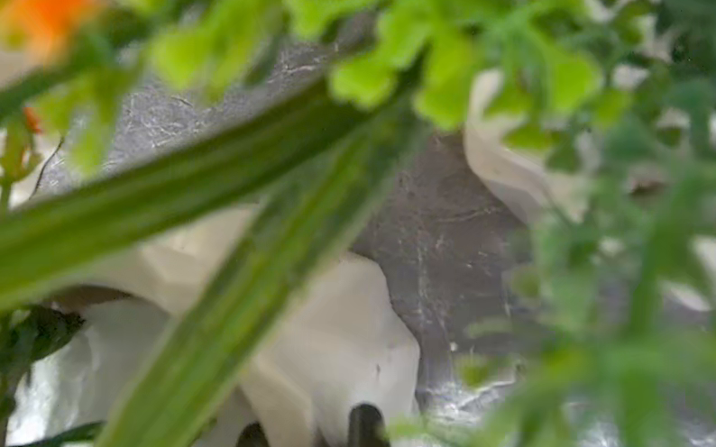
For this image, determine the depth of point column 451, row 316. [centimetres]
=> About 16.5 cm from the camera.
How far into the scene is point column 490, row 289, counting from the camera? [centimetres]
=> Depth: 16.3 cm.
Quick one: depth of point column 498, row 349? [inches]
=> Close to 6.4 in.
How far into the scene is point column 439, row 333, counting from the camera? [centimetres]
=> Around 16.6 cm.
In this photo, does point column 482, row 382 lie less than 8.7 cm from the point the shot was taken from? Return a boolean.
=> False
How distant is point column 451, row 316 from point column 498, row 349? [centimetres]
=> Best guess: 1.3 cm.
